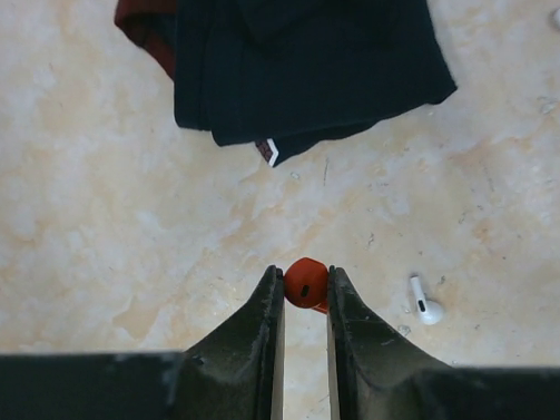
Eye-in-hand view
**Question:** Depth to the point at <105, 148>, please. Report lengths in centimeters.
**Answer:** 35

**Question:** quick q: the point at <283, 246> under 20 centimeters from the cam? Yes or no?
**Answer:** no

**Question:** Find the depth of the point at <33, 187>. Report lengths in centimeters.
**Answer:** 36

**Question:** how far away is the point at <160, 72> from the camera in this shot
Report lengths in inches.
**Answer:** 13

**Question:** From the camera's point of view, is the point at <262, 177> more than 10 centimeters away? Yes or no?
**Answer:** yes

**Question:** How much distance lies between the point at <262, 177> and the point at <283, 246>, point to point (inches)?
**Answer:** 2

